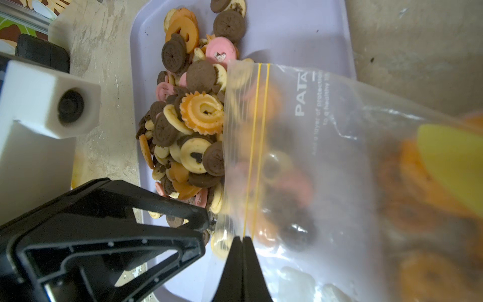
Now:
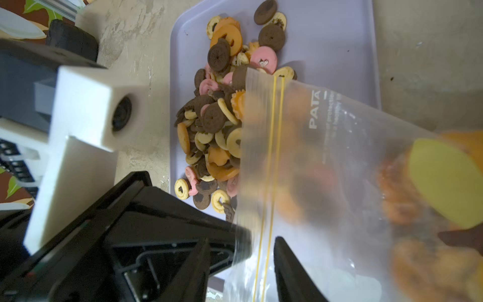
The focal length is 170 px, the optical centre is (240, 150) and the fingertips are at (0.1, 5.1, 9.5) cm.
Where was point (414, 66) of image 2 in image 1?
[399, 40]
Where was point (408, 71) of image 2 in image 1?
[391, 48]
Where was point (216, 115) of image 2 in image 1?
[167, 125]
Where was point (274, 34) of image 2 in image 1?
[230, 21]
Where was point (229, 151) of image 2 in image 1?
[185, 167]
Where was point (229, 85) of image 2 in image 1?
[186, 88]
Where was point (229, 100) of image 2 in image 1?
[178, 106]
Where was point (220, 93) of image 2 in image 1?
[173, 98]
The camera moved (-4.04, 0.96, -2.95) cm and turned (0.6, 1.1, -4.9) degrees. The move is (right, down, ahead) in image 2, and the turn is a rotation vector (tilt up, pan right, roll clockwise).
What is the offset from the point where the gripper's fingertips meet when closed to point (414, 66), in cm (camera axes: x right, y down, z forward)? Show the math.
Same point in image 1: (399, 40)
Lens distortion: small
Corrected for the turn = (399, 40) rotated by (-0.6, -1.1, 4.9) degrees = (400, 58)
Shift in x = 400 - 414 = -14 px
Pixels from centre = 400 - 240 = 160 px
Depth = (focal length · move right - pixels from centre · move ahead) / shift = (170 · (-4.04) - 160 · (-2.95)) / (-14) = (-686.8 - (-472)) / (-14) = -214.8 / (-14) = 15.3 cm
Right of the camera ≈ 15.8 cm
Down from the camera ≈ -7.2 cm
From the fingertips = (right, down, depth) - fingertips = (15.8, -7.2, 15.3) - (0.1, 5.1, 9.5) = (15.7, -12.3, 5.8) cm
Would closing now pinch that exact spot? no
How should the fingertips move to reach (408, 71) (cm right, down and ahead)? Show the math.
Same point in image 1: (391, 48)
Lens distortion: small
Corrected for the turn = (391, 48) rotated by (-0.6, -1.1, 4.9) degrees = (392, 65)
Shift in x = 392 - 408 = -16 px
Pixels from centre = 392 - 240 = 152 px
Depth = (focal length · move right - pixels from centre · move ahead) / shift = (170 · (-4.04) - 152 · (-2.95)) / (-16) = (-686.8 - (-448.4)) / (-16) = -238.4 / (-16) = 14.9 cm
Right of the camera ≈ 14.8 cm
Down from the camera ≈ -6.5 cm
From the fingertips = (right, down, depth) - fingertips = (14.8, -6.5, 14.9) - (0.1, 5.1, 9.5) = (14.7, -11.6, 5.4) cm
Would closing now pinch that exact spot? no
